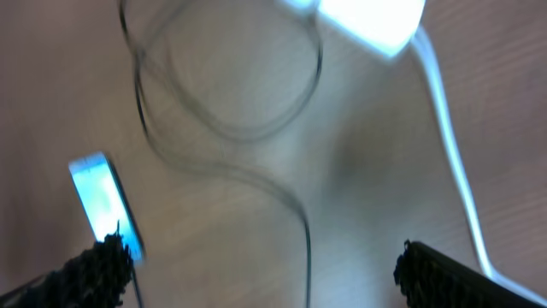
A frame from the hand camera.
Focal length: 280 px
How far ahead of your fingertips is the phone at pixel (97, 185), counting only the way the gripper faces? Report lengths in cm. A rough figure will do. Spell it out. twenty-eight centimetres
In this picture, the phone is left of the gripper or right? left
